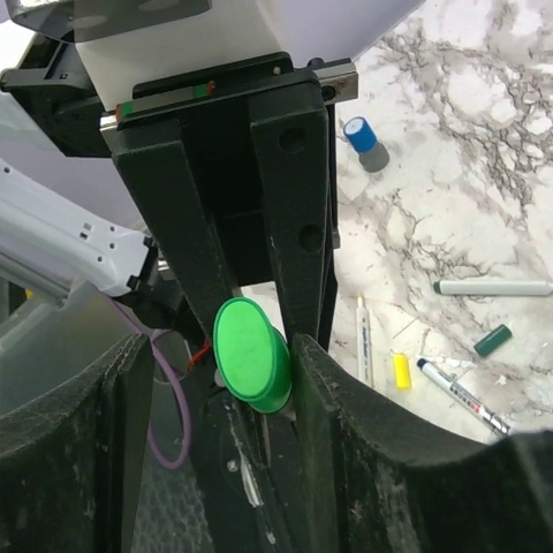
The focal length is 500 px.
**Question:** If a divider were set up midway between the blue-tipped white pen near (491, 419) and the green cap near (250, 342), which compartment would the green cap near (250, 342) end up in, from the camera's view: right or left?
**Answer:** left

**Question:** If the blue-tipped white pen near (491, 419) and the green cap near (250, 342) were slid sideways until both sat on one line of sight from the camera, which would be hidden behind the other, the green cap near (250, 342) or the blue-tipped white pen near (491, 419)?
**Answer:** the blue-tipped white pen

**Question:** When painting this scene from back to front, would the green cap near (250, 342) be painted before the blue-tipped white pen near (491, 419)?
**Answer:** no

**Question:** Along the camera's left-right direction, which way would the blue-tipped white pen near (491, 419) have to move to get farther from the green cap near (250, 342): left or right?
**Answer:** right

